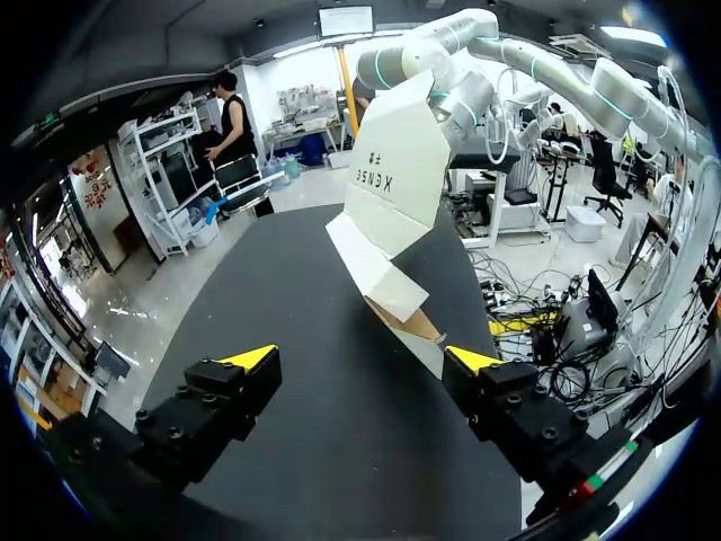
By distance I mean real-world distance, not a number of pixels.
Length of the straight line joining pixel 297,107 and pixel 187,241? The segment joining pixel 297,107 and pixel 187,241 has a length of 3.41 m.
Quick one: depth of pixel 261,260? The picture puts pixel 261,260 at a depth of 0.61 m.
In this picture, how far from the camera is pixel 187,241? Measured from the camera, pixel 187,241 is 2.47 m away.
